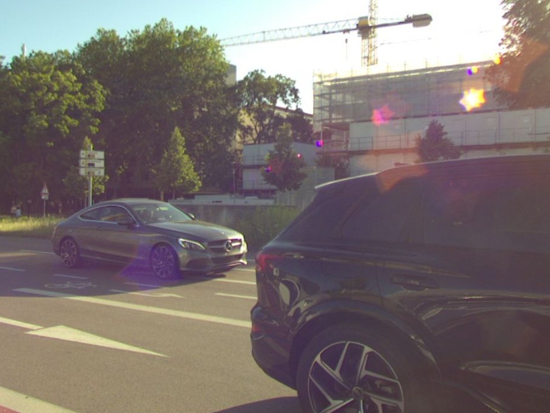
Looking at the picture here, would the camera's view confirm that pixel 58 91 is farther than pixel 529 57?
Yes

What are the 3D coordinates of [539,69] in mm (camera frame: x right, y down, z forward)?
(22775, -11620, 55873)

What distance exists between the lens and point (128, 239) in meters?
11.0

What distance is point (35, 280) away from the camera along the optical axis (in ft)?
35.0

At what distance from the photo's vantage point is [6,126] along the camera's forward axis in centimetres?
7034

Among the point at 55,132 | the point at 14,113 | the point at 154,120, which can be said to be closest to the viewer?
the point at 14,113

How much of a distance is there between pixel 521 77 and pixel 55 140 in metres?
49.0

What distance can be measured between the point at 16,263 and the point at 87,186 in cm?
3241

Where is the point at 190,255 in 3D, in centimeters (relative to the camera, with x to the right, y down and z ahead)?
(-156, 86, 1091)

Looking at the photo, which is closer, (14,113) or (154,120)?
(14,113)

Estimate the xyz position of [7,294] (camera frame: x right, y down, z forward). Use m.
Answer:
(-4.23, 1.35, 9.24)

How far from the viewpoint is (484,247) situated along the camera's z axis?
3.09m

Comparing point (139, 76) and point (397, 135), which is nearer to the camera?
point (397, 135)

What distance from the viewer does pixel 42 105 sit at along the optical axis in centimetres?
6005

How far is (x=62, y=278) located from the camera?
1097 cm

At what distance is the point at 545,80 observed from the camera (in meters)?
57.9

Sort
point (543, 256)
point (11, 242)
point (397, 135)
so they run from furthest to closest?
1. point (397, 135)
2. point (11, 242)
3. point (543, 256)

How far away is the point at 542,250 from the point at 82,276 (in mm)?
9631

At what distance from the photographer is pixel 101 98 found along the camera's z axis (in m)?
63.9

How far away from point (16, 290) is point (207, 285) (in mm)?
3129

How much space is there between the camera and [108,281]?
1051 centimetres

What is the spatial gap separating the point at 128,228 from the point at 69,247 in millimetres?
1727

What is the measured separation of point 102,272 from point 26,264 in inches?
109
